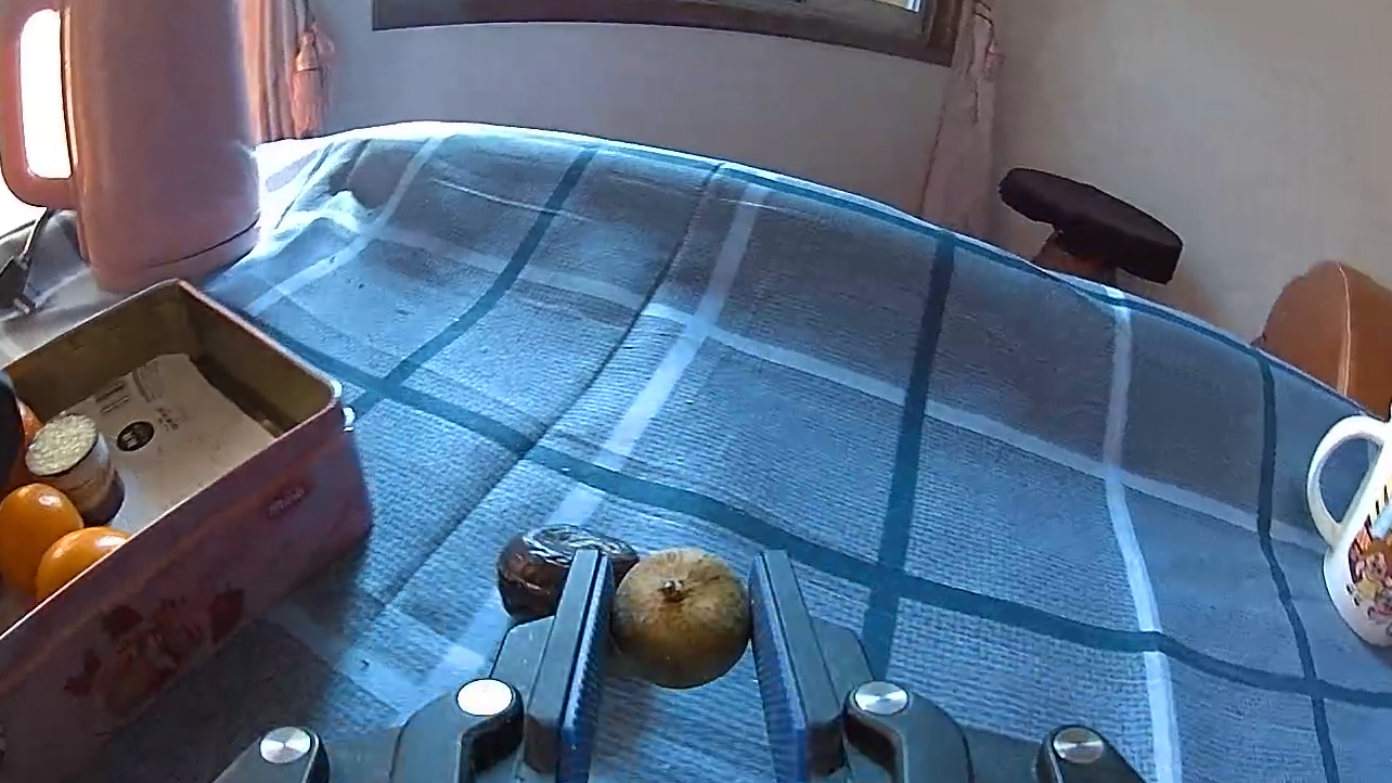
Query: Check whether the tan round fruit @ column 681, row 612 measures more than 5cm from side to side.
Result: No
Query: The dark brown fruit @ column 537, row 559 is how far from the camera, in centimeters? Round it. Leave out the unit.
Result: 16
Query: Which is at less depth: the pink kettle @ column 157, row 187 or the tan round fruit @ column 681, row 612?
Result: tan round fruit
